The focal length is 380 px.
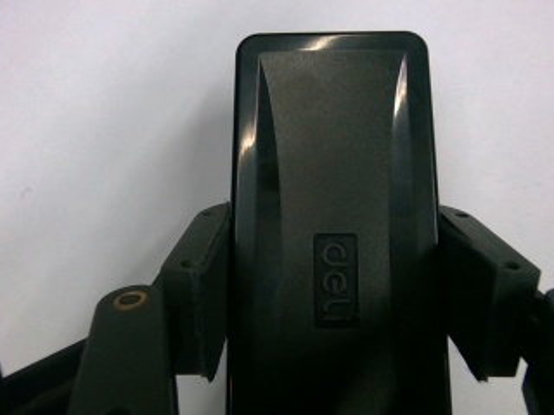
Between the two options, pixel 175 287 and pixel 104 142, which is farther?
pixel 104 142

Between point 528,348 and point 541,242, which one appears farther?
point 541,242

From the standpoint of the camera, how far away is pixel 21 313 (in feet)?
0.434

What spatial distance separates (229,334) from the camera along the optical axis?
0.079 metres

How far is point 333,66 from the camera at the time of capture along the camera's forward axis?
85 mm

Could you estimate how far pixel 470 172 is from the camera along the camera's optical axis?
12.9 cm

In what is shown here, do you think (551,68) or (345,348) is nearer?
(345,348)

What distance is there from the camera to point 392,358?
0.074 metres

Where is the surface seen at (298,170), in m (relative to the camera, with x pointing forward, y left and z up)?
(0.082, -0.005, 0.008)

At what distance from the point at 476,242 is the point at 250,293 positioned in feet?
0.152

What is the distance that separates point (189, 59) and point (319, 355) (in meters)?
0.119

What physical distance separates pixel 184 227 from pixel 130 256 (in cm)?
2.1

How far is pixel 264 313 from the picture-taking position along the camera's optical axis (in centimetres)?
7.8

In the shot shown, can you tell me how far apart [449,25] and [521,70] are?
0.032 metres

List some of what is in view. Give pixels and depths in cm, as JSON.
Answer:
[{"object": "black block eraser", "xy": [333, 173], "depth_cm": 8.1}]

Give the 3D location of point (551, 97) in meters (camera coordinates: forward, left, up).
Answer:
(0.132, -0.101, 0.041)

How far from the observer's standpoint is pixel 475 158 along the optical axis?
5.13 inches

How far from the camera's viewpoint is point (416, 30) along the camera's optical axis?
5.56 inches
